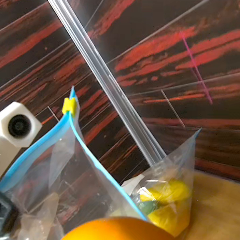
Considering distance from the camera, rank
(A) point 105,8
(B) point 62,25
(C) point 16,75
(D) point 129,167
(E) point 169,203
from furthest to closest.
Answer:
(D) point 129,167, (B) point 62,25, (C) point 16,75, (A) point 105,8, (E) point 169,203

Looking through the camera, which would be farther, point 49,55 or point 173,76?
point 49,55

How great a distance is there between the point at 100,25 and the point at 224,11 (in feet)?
1.142

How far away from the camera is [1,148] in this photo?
199 mm

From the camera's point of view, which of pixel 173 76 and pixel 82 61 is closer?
pixel 173 76

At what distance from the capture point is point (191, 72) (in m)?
0.439

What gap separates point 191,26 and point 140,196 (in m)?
0.311

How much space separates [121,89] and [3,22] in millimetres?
379

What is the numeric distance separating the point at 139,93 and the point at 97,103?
166 mm

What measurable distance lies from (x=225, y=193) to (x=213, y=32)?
0.346 m

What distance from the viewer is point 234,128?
0.444m

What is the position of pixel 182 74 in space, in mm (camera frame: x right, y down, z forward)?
(123, -82, 463)

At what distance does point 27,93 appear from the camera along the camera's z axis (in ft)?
2.188

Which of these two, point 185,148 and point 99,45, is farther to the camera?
point 99,45

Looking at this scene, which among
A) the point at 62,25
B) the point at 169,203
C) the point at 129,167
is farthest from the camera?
the point at 129,167

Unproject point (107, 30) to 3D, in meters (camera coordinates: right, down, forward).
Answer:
(-0.030, -0.205, 0.588)

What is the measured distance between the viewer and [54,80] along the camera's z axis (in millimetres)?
700

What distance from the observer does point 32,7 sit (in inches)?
26.65

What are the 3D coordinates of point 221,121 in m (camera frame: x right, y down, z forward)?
(0.201, 0.006, 0.463)

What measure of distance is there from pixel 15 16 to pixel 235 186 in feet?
2.323

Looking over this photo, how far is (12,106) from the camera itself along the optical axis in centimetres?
20.7

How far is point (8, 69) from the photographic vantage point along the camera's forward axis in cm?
64.7

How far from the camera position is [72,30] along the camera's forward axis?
0.692 m
